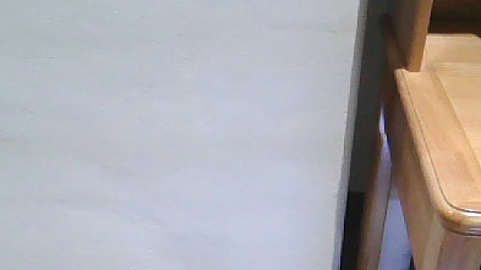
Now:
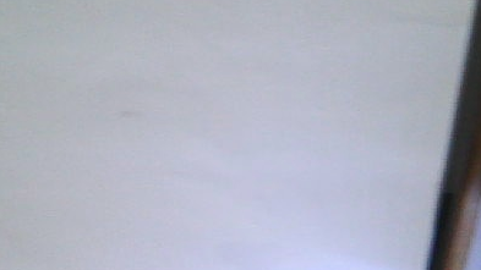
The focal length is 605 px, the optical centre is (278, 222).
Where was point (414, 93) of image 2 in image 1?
[304, 103]
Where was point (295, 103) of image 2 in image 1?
[180, 119]
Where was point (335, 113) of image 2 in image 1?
[224, 127]
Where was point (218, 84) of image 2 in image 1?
[92, 103]
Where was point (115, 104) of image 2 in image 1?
out of view
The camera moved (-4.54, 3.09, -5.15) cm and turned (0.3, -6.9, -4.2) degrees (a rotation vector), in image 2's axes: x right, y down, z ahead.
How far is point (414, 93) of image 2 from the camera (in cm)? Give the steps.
Match in image 1: (304, 103)
Lens distortion: small
Without the rotation = (304, 103) rotated by (-0.3, 6.9, 4.2) degrees = (386, 110)
Disparity in x = 386 - 414 = -28 px
Pixels from centre = 386 - 278 = 108 px
Depth = (focal length × move right - pixels from centre × move ahead) / disparity = (605 × (-4.54) - 108 × (-5.15)) / (-28) = (-2746.7 - (-556.2)) / (-28) = -2190.5 / (-28) = 78.2 cm
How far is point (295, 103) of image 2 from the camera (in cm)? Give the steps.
Match in image 1: (180, 119)
Lens distortion: small
Without the rotation = (180, 119) rotated by (-0.3, 6.9, 4.2) degrees = (261, 119)
Disparity in x = 261 - 295 = -34 px
Pixels from centre = 261 - 278 = -17 px
Depth = (focal length × move right - pixels from centre × move ahead) / disparity = (605 × (-4.54) - (-17) × (-5.15)) / (-34) = (-2746.7 - 87.55) / (-34) = -2834.25 / (-34) = 83.4 cm
